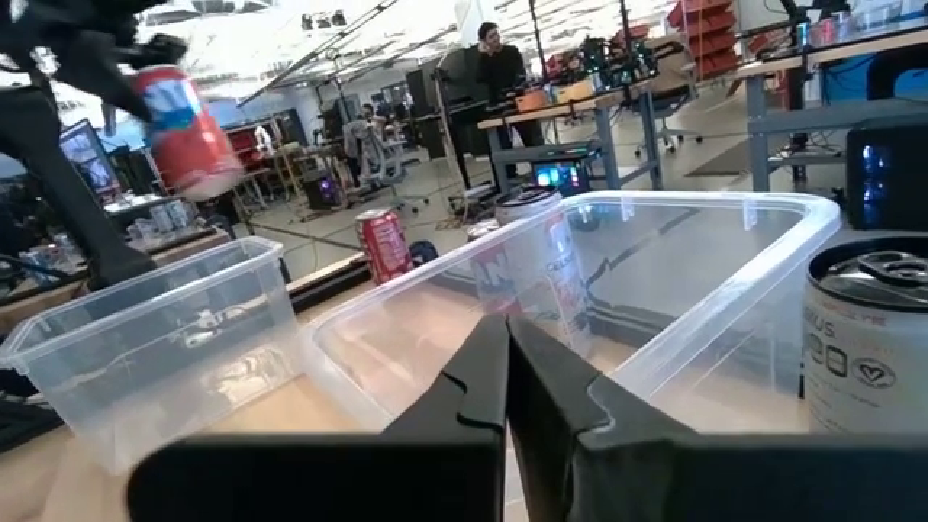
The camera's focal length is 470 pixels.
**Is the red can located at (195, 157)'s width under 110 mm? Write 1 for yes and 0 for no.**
1

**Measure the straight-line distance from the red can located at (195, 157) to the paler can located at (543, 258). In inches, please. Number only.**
13.5

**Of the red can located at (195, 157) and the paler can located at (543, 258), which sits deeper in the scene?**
red can

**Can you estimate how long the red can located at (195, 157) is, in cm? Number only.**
12.8

